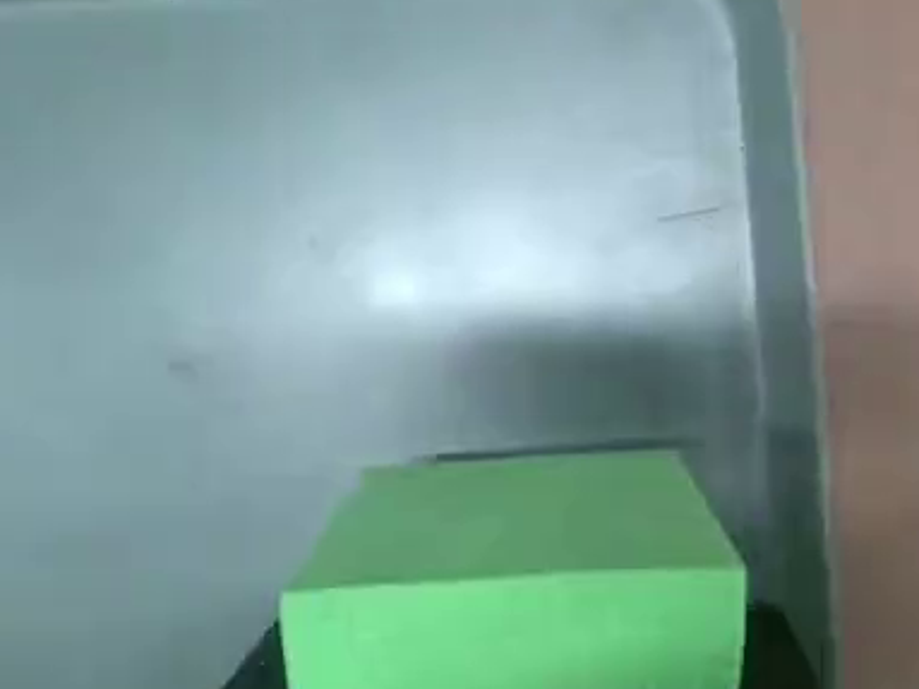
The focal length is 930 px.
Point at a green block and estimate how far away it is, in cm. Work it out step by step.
Location: (512, 632)
Edges: (289, 682), (735, 682)
Size in the image = 735 - 289 = 446 px
Physical size ≈ 5.3 cm
Depth = focal length · physical size / size in the image = 930 · 5.3 / 446 = 11.1 cm
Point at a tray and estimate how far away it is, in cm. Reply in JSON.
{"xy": [224, 212], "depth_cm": 20.5}
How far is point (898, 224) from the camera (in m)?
0.20
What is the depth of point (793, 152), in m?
0.20
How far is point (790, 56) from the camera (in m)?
0.19
